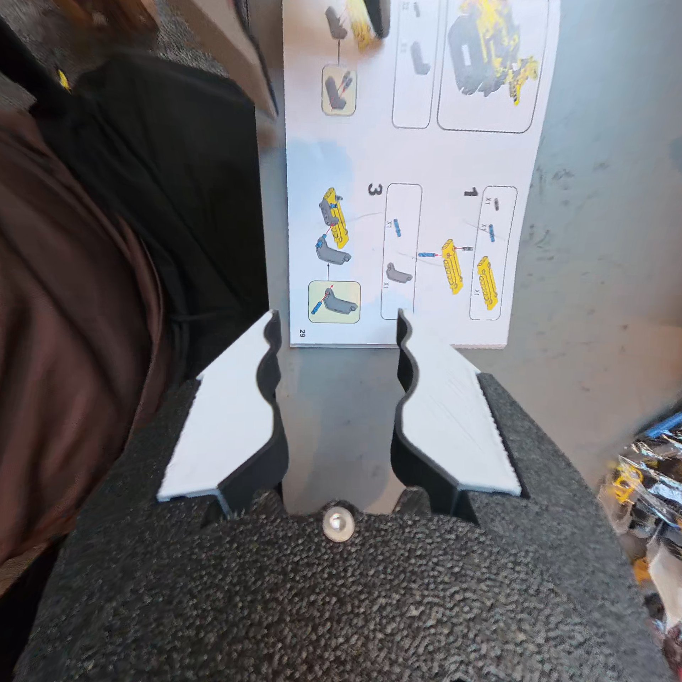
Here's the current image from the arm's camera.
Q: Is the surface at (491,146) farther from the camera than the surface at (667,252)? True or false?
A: False.
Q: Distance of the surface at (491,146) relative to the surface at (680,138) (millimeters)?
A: 108
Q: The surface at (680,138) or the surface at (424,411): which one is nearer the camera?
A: surface at (424,411)
